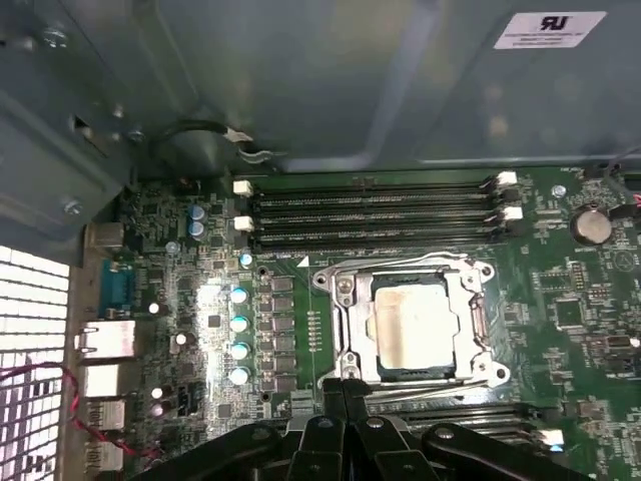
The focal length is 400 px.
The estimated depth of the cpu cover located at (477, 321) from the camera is 21.4 cm.
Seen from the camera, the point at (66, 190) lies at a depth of 14.9 cm.
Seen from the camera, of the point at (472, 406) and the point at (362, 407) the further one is the point at (472, 406).
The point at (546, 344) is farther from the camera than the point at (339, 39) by 8.3 cm.
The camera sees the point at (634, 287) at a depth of 22.8 cm.
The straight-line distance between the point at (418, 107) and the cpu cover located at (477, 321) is 11.7 cm.
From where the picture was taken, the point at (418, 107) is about 17.5 cm away.
